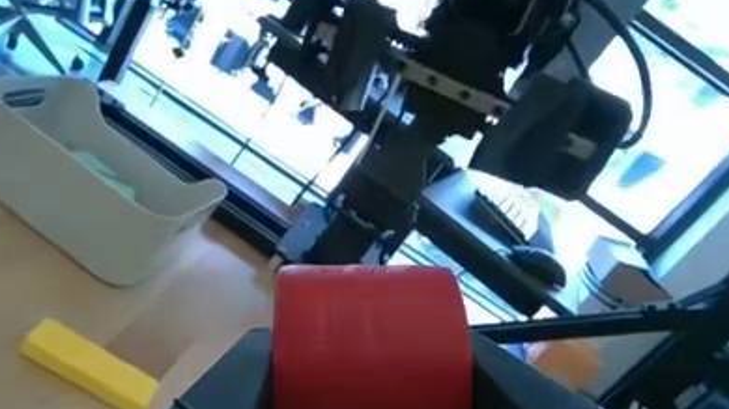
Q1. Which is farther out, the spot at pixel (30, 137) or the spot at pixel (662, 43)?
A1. The spot at pixel (662, 43).

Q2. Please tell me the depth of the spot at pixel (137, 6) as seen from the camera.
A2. 221.4 centimetres.

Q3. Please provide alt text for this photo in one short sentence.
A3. A red object is held in front of the camera, with a pale bin, a yellow block and black robotic equipment behind it.

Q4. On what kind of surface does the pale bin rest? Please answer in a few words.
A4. A light brown tabletop

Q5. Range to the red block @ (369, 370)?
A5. 8.7 centimetres.

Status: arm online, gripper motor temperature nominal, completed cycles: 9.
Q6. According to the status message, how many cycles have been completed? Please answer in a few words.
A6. 9 cycles

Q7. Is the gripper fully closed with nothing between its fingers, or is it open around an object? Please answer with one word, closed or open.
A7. Open

